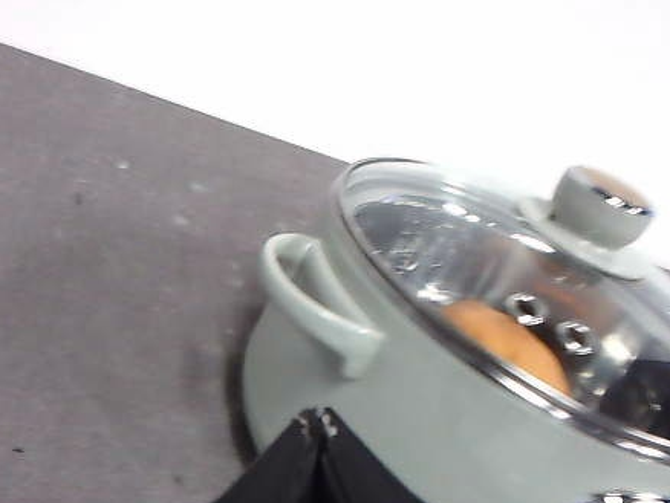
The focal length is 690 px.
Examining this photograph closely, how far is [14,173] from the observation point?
0.51 metres

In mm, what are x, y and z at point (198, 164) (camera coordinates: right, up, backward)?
(-129, 82, -659)

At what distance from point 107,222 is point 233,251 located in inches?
3.77

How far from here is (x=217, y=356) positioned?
16.44 inches

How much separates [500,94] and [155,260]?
1.761 ft

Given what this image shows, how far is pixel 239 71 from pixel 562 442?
0.63 meters

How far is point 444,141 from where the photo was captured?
88.1 centimetres

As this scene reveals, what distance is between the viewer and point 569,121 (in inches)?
35.30

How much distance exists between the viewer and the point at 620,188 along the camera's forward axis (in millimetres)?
329

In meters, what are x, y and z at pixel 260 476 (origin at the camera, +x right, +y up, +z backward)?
(-0.011, -0.032, -0.098)

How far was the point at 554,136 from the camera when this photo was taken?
90.5cm

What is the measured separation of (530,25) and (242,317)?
54.7 cm

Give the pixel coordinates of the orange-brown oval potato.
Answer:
[508, 347]

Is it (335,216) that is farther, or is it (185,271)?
(185,271)

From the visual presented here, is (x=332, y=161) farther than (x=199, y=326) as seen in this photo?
Yes

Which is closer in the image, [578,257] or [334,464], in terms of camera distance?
[334,464]

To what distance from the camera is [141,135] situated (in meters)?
0.66

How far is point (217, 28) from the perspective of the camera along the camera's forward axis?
757 millimetres
